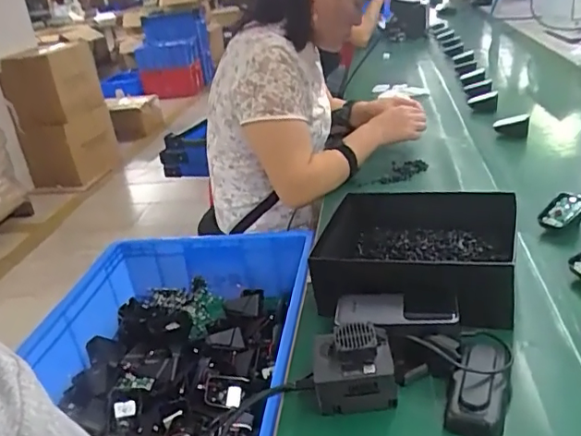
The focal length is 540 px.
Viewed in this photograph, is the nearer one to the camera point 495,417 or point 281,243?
point 495,417

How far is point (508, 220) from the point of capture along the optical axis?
0.71 metres

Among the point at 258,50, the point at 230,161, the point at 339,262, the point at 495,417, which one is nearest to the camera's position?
the point at 495,417

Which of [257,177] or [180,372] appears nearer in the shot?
[180,372]

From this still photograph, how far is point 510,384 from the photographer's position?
510 mm

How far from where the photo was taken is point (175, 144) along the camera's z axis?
184.3 cm

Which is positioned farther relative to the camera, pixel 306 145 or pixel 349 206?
pixel 306 145

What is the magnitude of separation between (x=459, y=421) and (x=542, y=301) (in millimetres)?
213

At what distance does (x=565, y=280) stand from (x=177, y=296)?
663 millimetres

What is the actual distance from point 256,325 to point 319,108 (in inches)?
18.25

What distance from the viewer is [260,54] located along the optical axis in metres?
0.97

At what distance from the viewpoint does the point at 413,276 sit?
2.015 feet

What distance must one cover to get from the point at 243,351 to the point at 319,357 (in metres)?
0.33

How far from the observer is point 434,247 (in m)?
0.69

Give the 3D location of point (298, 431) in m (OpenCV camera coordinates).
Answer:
(0.008, 0.209, 0.527)

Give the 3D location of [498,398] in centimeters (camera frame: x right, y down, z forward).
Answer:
(19.1, 16.6, 49.6)

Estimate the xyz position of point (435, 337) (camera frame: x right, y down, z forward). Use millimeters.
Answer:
(148, 122, 549)

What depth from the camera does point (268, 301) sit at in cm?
101.8

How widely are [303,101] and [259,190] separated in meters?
0.20

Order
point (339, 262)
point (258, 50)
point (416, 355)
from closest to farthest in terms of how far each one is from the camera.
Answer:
1. point (416, 355)
2. point (339, 262)
3. point (258, 50)

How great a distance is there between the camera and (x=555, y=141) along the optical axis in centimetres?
155.6

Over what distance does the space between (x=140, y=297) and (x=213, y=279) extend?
14.7cm

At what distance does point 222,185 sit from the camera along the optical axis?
1.13 m
